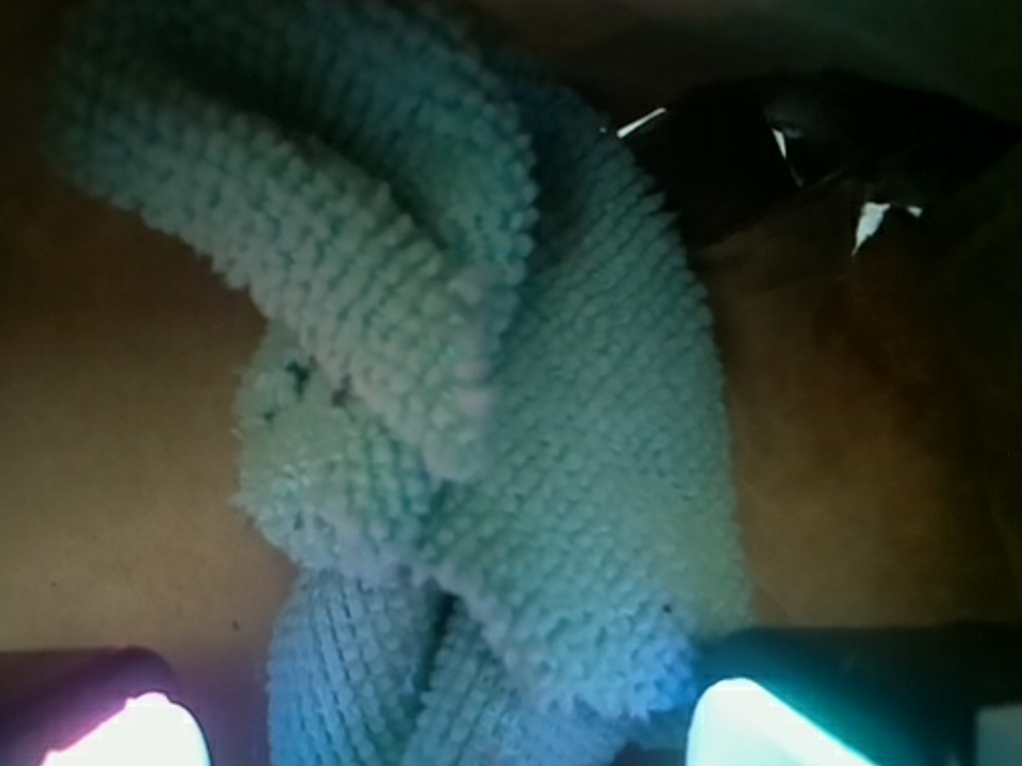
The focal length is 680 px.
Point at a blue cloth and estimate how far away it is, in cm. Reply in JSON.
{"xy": [493, 630], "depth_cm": 5.9}
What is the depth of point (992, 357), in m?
0.063
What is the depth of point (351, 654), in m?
0.063
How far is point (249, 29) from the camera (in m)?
0.051
